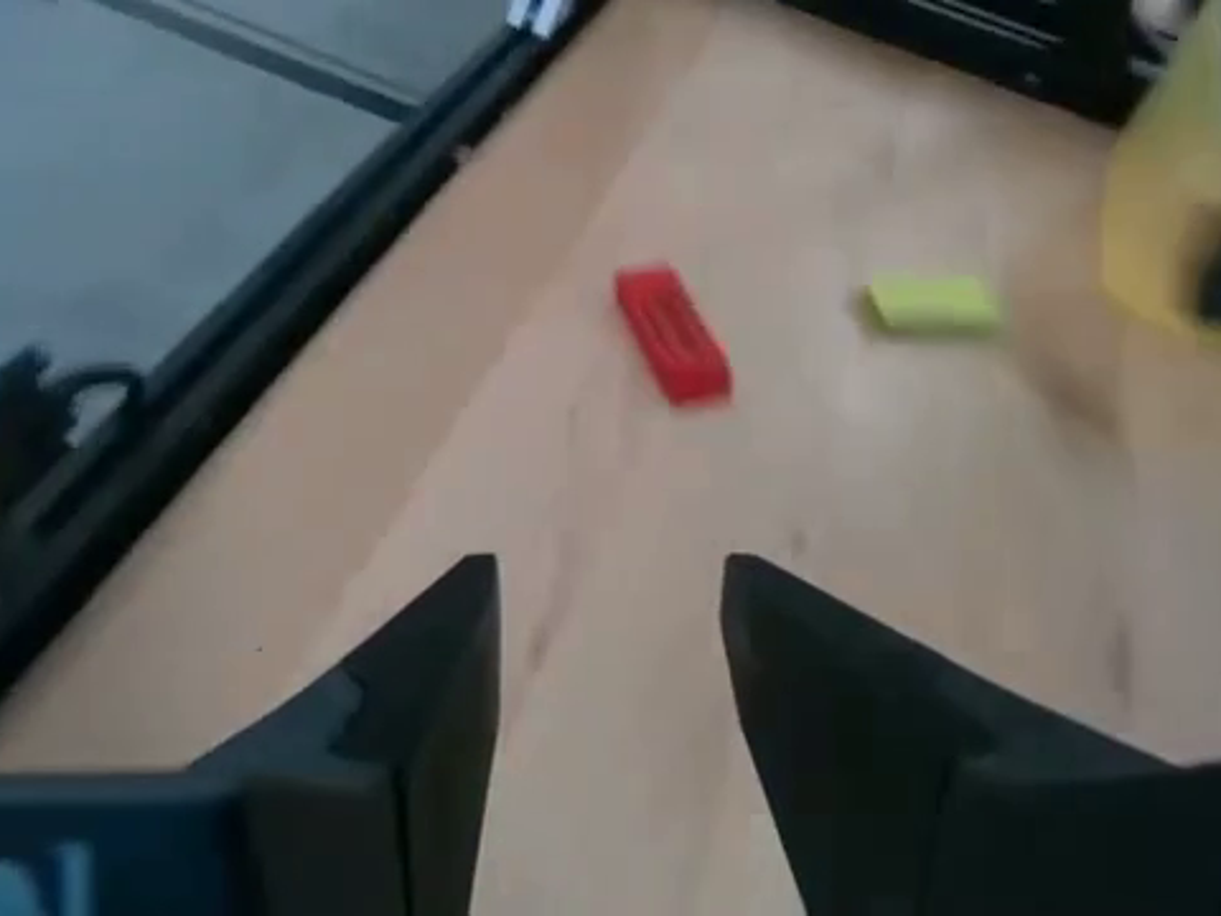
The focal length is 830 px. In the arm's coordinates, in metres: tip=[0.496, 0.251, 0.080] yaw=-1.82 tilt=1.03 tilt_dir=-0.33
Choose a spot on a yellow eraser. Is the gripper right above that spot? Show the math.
Yellow eraser: at (922, 304)
Spot straight below the gripper: (549, 771)
Offset right in the image ≈ 0.122 m
Offset up in the image ≈ 0.152 m
Image right, in the arm's axes = (cos(yaw), sin(yaw)) = (cos(-1.82), sin(-1.82)) = (-0.247, -0.969)
Image up, in the arm's axes = (-sin(yaw), cos(yaw)) = (0.969, -0.247)
Move = offset right · image right + offset up · image up = 0.122 · (-0.247, -0.969) + 0.152 · (0.969, -0.247) = (0.117, -0.156) m
Target = tip + move = (0.496, 0.251) + (0.117, -0.156) = (0.613, 0.095) m
Distance to move = √(0.117² + (-0.156)²) = 0.195 m
Lined up (within 0.02 m)? 0.195 ≥ 0.02, so no
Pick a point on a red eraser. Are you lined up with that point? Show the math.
Red eraser: at (680, 347)
Spot straight below the gripper: (549, 771)
Offset right in the image ≈ 0.036 m
Offset up in the image ≈ 0.114 m
Image right, in the arm's axes = (cos(yaw), sin(yaw)) = (cos(-1.82), sin(-1.82)) = (-0.247, -0.969)
Image up, in the arm's axes = (-sin(yaw), cos(yaw)) = (0.969, -0.247)
Move = offset right · image right + offset up · image up = 0.036 · (-0.247, -0.969) + 0.114 · (0.969, -0.247) = (0.102, -0.063) m
Target = tip + move = (0.496, 0.251) + (0.102, -0.063) = (0.598, 0.188) m
Distance to move = √(0.102² + (-0.063)²) = 0.120 m
Lined up (within 0.02 m)? 0.120 ≥ 0.02, so no
